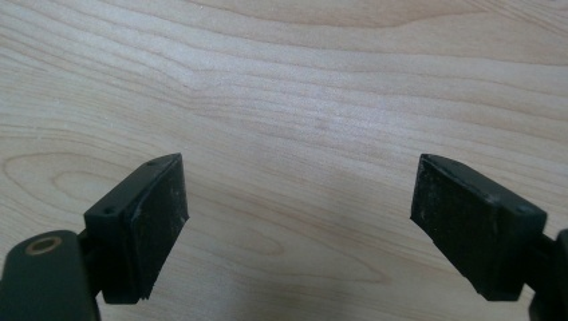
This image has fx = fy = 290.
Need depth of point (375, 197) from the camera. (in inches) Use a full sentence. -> Along the camera's viewing axis, point (375, 197) is 5 inches out.
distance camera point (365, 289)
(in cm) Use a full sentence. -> Seen from the camera, point (365, 289) lies at a depth of 13 centimetres.
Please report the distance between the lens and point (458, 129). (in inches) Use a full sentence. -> Seen from the camera, point (458, 129) lies at a depth of 5 inches.
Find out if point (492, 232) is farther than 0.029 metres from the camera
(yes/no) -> yes
